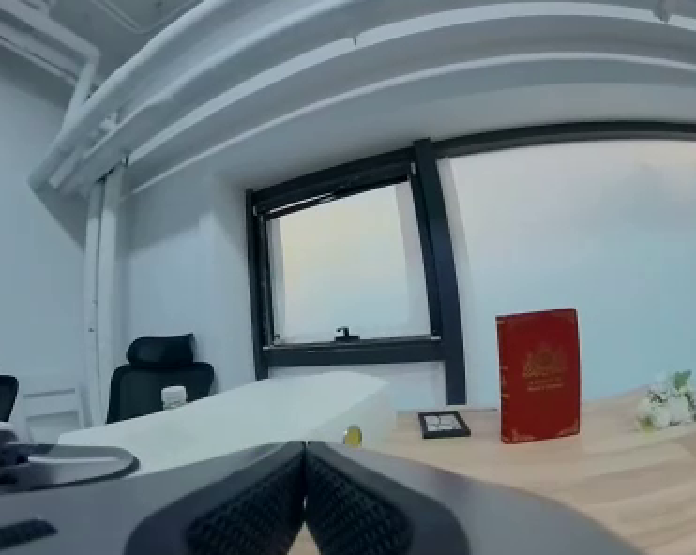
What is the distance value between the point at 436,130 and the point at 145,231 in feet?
5.14

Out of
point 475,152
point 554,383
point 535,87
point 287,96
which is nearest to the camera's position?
point 554,383

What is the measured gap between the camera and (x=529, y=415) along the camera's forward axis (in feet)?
1.72

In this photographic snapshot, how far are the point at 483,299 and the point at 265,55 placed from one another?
1260 mm

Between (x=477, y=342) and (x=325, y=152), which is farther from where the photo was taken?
(x=325, y=152)

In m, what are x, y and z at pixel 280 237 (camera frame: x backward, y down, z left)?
(-1.460, -0.217, 0.353)

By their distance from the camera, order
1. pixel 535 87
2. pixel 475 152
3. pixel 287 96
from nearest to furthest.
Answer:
pixel 535 87, pixel 287 96, pixel 475 152

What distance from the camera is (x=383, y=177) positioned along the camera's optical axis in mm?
1283

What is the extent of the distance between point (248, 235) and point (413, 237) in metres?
0.83

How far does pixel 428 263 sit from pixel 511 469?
0.88m

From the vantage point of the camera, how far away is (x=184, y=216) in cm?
125.4

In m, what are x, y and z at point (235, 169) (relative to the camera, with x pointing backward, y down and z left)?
(-1.260, -0.532, 0.531)

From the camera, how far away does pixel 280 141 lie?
3.750ft

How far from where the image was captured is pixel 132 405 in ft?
2.95

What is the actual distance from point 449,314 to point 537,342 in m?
0.56

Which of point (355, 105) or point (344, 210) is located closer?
point (355, 105)

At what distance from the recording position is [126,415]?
875 mm

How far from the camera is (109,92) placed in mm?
775

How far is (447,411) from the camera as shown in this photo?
764 millimetres

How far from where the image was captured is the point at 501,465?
0.45 m

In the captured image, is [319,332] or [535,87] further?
[319,332]

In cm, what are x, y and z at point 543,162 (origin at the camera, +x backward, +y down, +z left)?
(-114.1, -52.0, -88.7)

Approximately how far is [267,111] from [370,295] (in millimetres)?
974
